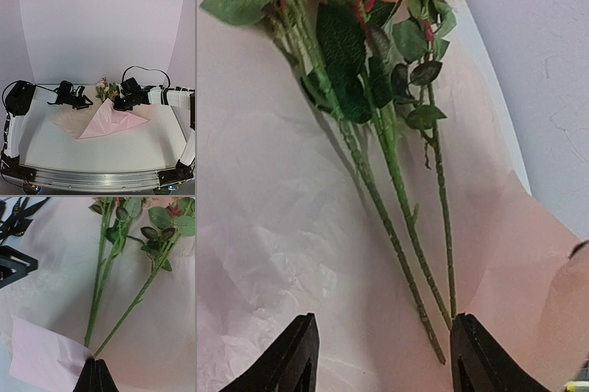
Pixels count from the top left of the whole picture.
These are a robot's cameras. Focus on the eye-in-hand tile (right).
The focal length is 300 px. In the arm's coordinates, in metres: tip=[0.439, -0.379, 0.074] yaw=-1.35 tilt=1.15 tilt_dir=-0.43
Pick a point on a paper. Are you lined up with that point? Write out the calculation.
Paper: pixel (221, 234)
Going straight down, the gripper lands at: (286, 311)
Offset right in the picture ≈ -0.037 m
Offset up in the picture ≈ 0.033 m
Picture right, in the arm's axes = (cos(yaw), sin(yaw)) = (cos(-1.35), sin(-1.35)) = (0.219, -0.976)
Picture up, in the arm's axes = (-sin(yaw), cos(yaw)) = (0.976, 0.219)
Move = offset right * picture right + offset up * picture up = -0.037 * (0.219, -0.976) + 0.033 * (0.976, 0.219) = (0.024, 0.043) m
Target = tip + move = (0.439, -0.379) + (0.024, 0.043) = (0.463, -0.336) m
Distance to move = sqrt(0.024^2 + 0.043^2) = 0.049 m
Lined up (within 0.02 m)? 0.049 >= 0.02, so no
